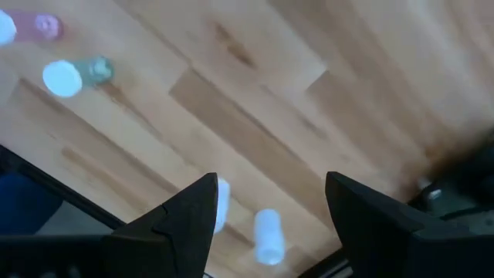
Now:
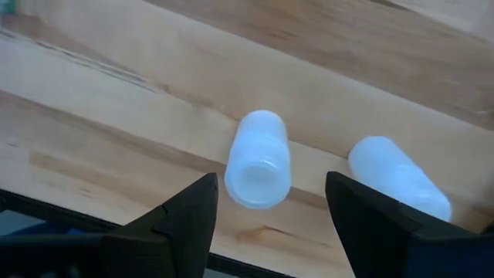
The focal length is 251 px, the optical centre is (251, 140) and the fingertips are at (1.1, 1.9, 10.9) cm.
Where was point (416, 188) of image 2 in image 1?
[274, 243]
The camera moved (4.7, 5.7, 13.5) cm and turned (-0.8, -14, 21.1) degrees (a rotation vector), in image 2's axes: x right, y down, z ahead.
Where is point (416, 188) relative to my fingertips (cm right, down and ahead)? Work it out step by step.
Match in image 1: (274, 243)
Lens distortion: small
Without the rotation = (274, 243) rotated by (0.8, 14, -21.1) degrees = (375, 218)
Disparity in x = 375 - 416 = -41 px
Pixels from centre = 375 - 251 = 124 px
Depth = (focal length · move right - pixels from centre · move ahead) / disparity = (251 · 4.7 - 124 · 13.5) / (-41) = (1179.7 - 1674) / (-41) = -494.3 / (-41) = 12.1 cm
Right of the camera ≈ 8.1 cm
Down from the camera ≈ 2.4 cm
From the fingertips = (right, down, depth) - fingertips = (8.1, 2.4, 12.1) - (1.1, 1.9, 10.9) = (7.0, 0.5, 1.2) cm
Between the fingers? no
